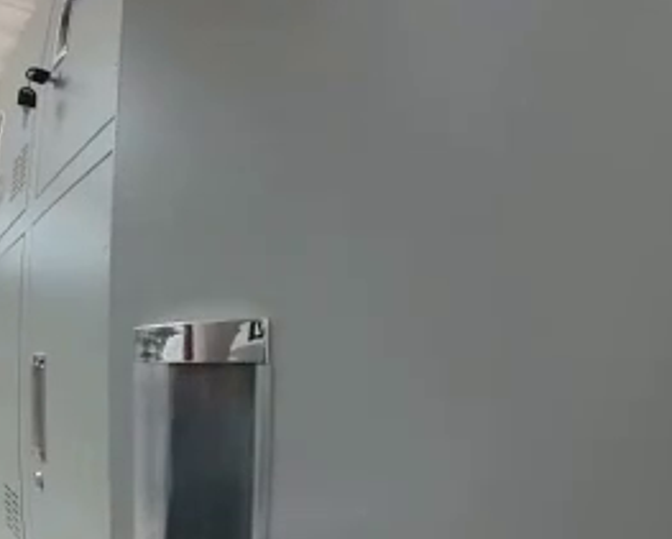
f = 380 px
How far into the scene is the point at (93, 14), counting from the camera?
31.8 centimetres.
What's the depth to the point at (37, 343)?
28.3 centimetres.
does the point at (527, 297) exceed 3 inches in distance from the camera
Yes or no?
Yes.
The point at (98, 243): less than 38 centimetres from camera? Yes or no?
Yes.
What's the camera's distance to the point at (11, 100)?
48.3 centimetres.
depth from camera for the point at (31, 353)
28.7 centimetres.
